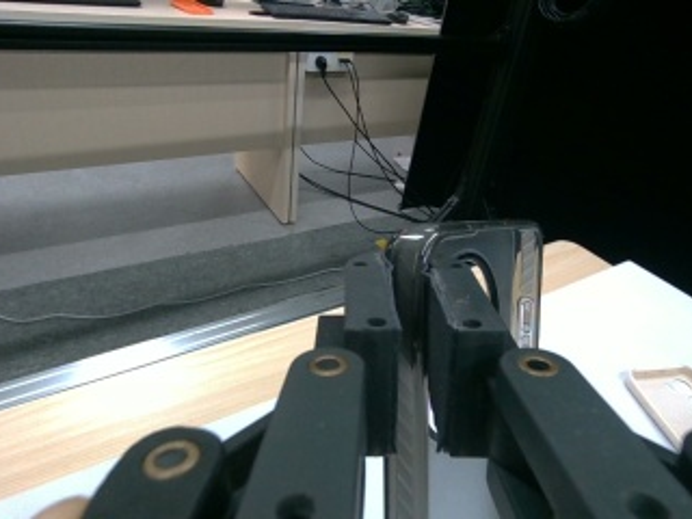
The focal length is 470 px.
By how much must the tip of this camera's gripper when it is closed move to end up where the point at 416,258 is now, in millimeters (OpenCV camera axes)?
(3, -8, 2)

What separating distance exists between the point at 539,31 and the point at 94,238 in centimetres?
162.5

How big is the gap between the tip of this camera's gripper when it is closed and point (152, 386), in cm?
37.9

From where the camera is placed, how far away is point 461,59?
4.491 feet

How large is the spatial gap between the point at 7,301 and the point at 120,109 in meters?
0.67

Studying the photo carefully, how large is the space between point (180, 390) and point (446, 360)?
393 mm

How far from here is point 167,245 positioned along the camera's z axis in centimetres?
173.9

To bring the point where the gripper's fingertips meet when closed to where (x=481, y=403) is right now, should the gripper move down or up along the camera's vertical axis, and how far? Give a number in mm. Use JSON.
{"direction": "down", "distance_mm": 17}

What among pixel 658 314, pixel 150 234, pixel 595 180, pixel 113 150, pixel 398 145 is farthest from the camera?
pixel 398 145

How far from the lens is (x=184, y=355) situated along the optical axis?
1.509ft

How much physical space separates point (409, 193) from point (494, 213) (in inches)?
12.23

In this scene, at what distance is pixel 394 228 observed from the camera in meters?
1.96

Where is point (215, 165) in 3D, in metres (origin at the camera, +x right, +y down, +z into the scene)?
(-0.635, -0.459, 2.315)

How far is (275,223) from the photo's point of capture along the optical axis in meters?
1.92

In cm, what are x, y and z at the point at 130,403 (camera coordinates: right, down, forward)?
(-18.4, 12.3, 40.7)

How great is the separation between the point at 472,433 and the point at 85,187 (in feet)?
7.60

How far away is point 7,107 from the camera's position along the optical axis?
1293 millimetres

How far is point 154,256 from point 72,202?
56.4cm

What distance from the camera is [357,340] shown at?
80mm

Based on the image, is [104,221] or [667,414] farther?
[104,221]

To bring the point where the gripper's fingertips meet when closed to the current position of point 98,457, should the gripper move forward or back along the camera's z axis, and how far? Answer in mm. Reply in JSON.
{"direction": "forward", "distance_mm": 252}

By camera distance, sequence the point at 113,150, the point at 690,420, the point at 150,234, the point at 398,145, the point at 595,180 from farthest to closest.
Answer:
1. the point at 398,145
2. the point at 150,234
3. the point at 113,150
4. the point at 595,180
5. the point at 690,420

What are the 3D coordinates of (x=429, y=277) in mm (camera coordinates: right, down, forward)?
(18, 4, 99)

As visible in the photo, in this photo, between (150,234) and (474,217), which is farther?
(150,234)

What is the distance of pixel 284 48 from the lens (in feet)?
3.67

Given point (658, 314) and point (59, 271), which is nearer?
point (658, 314)

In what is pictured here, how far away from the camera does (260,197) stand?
6.812 ft
